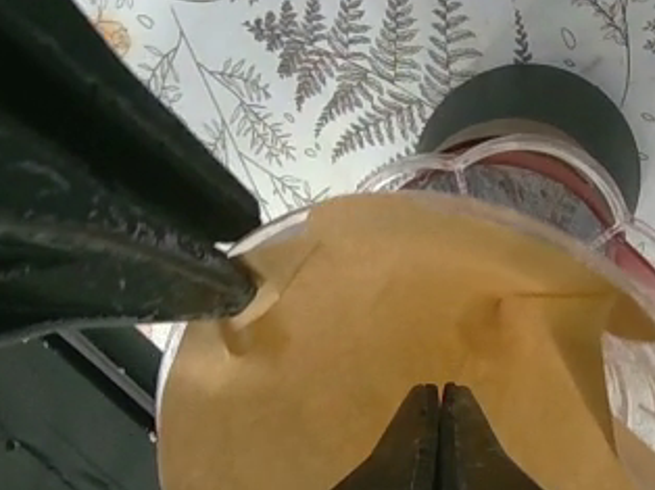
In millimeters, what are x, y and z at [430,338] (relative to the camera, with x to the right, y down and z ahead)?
(20, 18, 155)

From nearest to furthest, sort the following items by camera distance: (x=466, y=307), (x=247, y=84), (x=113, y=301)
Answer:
(x=113, y=301), (x=466, y=307), (x=247, y=84)

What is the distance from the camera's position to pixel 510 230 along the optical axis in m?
0.135

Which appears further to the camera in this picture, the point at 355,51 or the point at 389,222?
the point at 355,51

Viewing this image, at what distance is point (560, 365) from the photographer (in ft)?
0.480

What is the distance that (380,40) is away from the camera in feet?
1.092

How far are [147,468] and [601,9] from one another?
12.45 inches

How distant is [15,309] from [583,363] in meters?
0.093

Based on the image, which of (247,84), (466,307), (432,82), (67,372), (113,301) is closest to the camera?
(113,301)

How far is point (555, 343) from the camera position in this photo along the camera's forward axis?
0.480 feet

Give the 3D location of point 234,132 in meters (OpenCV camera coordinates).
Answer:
(-0.039, -0.048, 0.364)

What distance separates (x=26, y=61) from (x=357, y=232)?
0.055m

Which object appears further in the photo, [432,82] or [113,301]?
[432,82]

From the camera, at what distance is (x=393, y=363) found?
0.521ft

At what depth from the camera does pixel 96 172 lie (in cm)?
12.6

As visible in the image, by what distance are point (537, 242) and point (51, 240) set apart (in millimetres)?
77

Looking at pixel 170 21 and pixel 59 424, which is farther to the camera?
pixel 59 424

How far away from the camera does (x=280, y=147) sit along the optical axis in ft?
1.180

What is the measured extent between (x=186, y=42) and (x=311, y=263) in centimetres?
24.0

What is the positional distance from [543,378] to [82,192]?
3.49 inches

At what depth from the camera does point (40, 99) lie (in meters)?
0.110

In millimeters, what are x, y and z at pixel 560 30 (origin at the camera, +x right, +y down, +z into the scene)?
(89, -83, 310)

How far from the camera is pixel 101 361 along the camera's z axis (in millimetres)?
433
